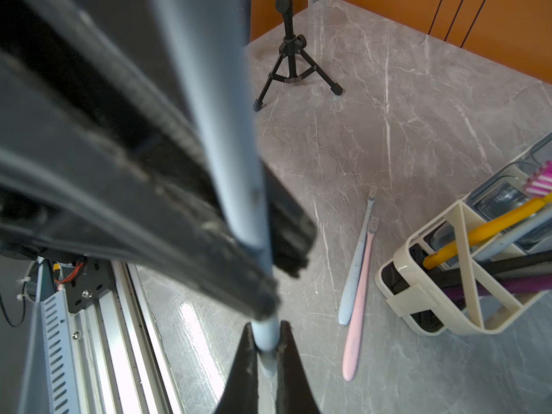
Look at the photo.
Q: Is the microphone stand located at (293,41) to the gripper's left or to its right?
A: right
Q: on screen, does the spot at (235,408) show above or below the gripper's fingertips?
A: below
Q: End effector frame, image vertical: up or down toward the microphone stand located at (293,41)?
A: up
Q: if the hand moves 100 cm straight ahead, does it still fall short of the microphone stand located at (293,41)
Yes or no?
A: no
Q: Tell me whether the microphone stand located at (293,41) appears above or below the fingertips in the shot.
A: above
